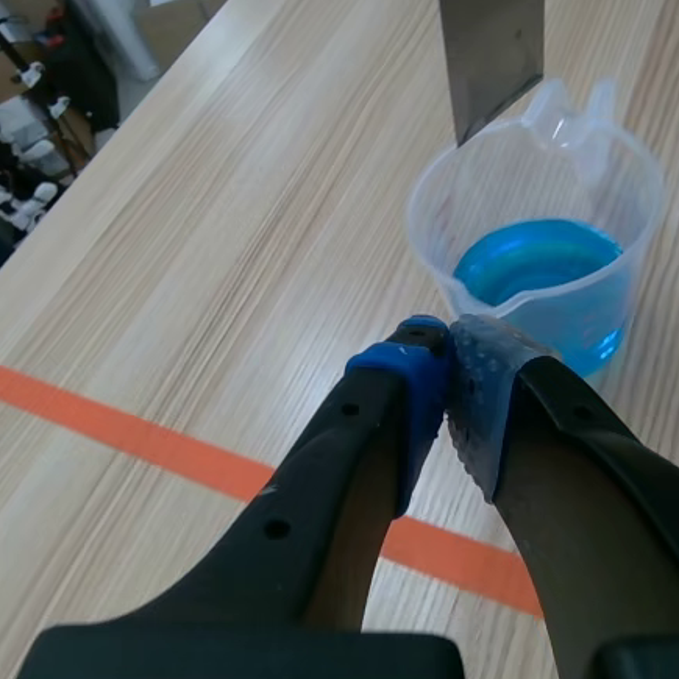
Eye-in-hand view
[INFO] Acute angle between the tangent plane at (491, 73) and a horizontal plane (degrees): 81
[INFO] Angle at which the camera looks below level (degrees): 50
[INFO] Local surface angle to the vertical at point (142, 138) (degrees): 90
